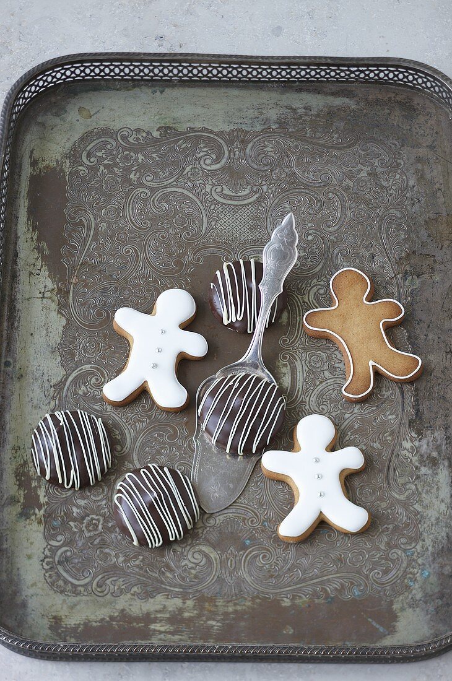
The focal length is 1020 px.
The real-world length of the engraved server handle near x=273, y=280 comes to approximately 4.6 inches.
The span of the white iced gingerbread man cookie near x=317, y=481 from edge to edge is 3.1 inches.
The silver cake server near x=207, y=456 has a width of 2.0 inches.
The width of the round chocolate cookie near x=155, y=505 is 2.3 inches.
